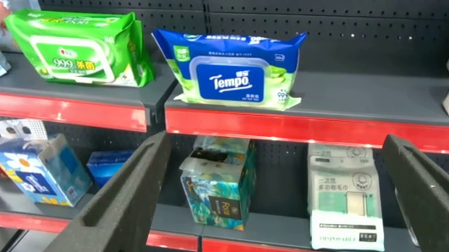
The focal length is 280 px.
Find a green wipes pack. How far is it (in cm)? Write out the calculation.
Pixel: (82, 47)
Edge pixels: (19, 46), (145, 50)
Size in pixels = sqrt((145 - 19)**2 + (50 - 46)**2) = 126 px
Real size ~ 19.3 cm
Depth = focal length * real size / size in pixels = 280 * 19.3 / 126 = 42.9 cm
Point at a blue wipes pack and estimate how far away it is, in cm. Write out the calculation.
Pixel: (234, 70)
Edge pixels: (170, 67), (295, 72)
Size in pixels = sqrt((295 - 170)**2 + (72 - 67)**2) = 125 px
Real size ~ 17.9 cm
Depth = focal length * real size / size in pixels = 280 * 17.9 / 125 = 40.1 cm
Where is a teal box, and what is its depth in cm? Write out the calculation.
Pixel: (41, 163)
Edge pixels: (21, 138), (75, 203)
Size in pixels = sqrt((75 - 21)**2 + (203 - 138)**2) = 85 px
Real size ~ 20.2 cm
Depth = focal length * real size / size in pixels = 280 * 20.2 / 85 = 66.5 cm
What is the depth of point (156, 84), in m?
0.476
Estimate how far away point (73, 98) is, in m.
0.445
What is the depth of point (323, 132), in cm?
41.8
